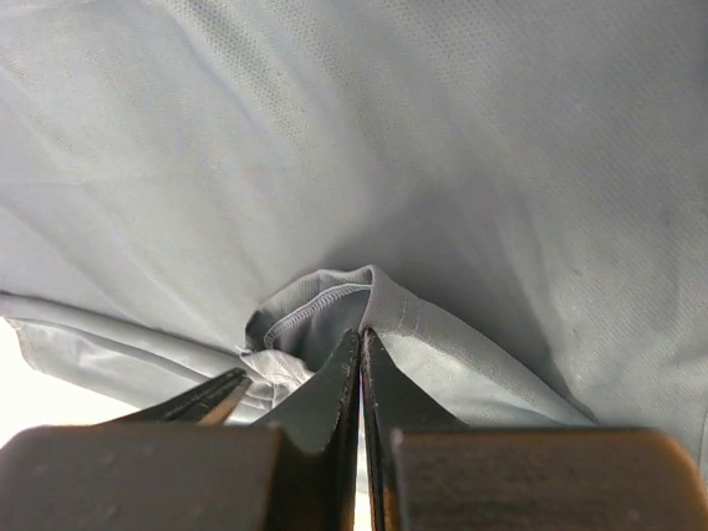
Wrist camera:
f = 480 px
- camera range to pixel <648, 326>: 6in
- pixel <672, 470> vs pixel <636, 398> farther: pixel <636, 398>
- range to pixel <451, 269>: 7in
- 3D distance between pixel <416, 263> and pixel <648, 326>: 3in
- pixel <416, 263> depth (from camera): 7in
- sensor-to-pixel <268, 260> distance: 9in
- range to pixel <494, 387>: 7in
